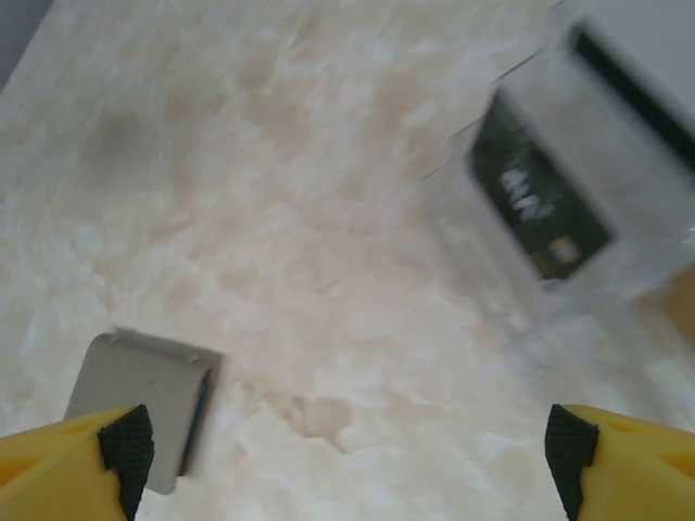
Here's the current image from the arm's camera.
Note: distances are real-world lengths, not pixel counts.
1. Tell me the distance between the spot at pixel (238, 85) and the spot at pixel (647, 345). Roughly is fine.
0.34 m
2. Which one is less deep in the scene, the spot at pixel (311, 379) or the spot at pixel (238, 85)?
The spot at pixel (311, 379)
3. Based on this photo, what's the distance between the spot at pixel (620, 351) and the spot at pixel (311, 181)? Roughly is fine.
0.21 m
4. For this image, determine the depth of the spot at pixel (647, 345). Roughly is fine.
0.20 m
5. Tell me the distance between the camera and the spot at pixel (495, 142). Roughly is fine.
0.21 m
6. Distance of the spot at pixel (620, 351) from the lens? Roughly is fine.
0.21 m
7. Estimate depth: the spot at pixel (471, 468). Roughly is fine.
0.21 m
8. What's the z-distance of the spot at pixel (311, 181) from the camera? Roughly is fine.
0.30 m
